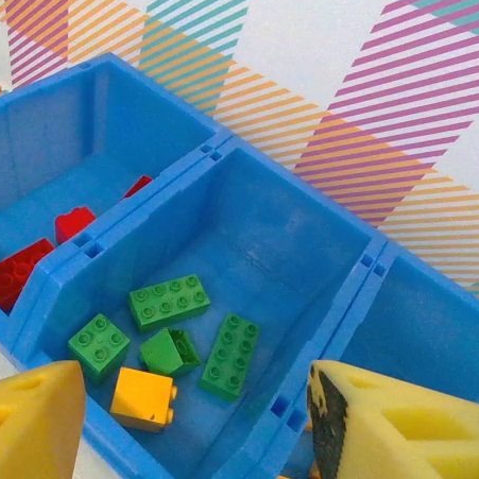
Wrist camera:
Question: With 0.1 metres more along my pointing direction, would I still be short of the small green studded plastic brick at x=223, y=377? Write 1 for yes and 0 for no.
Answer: 1

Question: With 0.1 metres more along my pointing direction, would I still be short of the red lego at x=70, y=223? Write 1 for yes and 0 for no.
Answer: 1

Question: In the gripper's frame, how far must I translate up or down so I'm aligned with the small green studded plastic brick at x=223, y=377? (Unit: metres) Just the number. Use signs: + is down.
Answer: 0.174

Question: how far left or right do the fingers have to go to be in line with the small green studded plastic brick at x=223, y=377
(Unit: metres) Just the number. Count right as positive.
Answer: 0.024

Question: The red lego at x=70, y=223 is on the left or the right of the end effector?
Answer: left

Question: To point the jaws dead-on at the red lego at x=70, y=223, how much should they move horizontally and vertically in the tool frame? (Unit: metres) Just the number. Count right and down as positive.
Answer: -0.106, 0.085

